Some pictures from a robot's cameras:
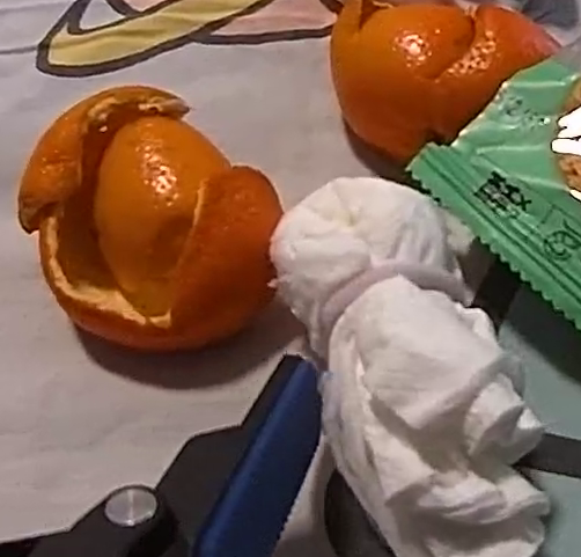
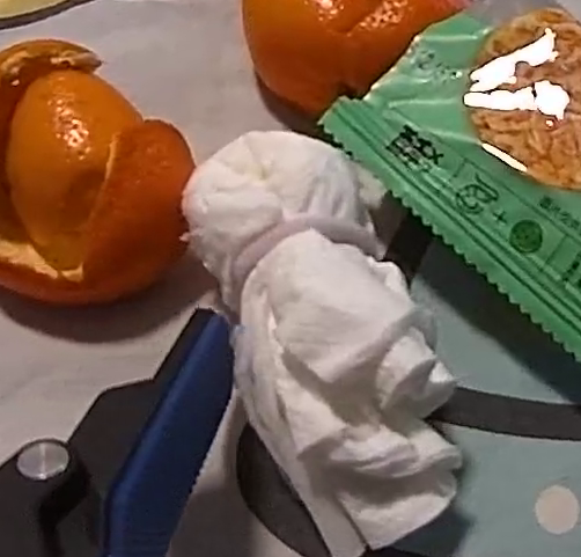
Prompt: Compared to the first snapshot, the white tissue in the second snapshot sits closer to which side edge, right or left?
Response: left

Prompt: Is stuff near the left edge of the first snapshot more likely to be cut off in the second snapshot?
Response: yes

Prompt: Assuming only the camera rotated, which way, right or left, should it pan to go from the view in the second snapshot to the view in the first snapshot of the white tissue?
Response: left

